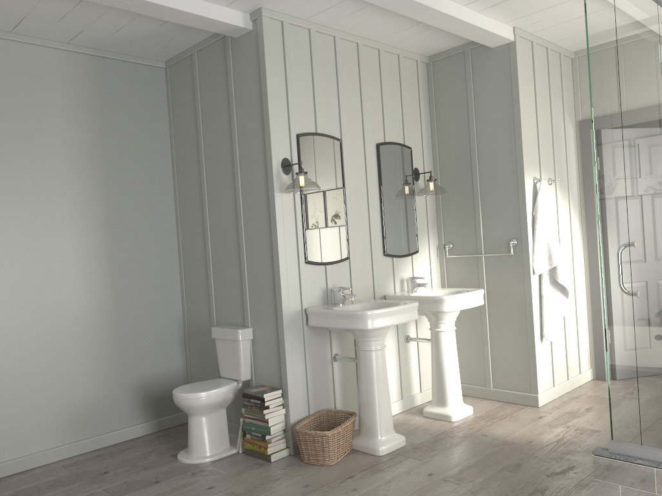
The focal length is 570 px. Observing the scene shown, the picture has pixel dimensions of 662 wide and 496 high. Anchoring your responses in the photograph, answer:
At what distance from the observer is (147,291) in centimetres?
415

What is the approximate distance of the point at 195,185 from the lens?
416 cm

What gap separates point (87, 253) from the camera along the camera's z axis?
384 centimetres

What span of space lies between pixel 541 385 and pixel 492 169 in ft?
5.42

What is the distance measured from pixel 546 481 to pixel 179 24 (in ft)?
11.2

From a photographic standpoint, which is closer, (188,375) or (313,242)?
(313,242)

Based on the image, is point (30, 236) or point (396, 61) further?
point (396, 61)

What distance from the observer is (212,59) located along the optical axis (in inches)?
155

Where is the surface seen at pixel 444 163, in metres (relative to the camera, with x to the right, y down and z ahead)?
(0.92, -0.69, 4.76)

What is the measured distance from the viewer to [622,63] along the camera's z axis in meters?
2.10

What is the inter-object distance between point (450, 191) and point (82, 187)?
9.24 ft

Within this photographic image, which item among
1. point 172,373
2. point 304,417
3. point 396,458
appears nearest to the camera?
point 396,458

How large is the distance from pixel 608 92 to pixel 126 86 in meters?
3.23

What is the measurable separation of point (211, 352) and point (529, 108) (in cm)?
298

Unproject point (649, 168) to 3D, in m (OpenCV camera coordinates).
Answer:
(1.09, -0.27, 2.06)

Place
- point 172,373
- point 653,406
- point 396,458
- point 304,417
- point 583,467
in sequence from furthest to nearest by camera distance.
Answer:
1. point 172,373
2. point 304,417
3. point 396,458
4. point 583,467
5. point 653,406

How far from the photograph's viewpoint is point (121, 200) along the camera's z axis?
4034 millimetres

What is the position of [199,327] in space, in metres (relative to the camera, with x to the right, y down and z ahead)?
(-0.98, 0.59, 4.21)

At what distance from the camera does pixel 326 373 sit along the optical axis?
12.5 feet

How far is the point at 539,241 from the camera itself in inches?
170

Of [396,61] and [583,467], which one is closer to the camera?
[583,467]

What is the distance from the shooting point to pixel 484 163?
4.52m

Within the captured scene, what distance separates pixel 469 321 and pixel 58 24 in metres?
3.63
